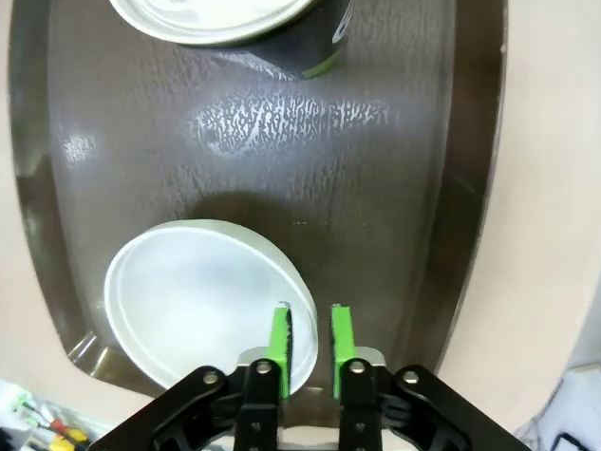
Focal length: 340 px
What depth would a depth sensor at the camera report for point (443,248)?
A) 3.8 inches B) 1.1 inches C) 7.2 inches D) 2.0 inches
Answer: C)
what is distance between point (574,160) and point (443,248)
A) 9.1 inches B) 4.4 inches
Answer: B)
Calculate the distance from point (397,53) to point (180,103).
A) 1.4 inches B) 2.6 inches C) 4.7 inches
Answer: C)
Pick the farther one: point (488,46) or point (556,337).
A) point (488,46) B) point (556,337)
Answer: B)
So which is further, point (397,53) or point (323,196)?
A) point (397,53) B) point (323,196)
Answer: B)
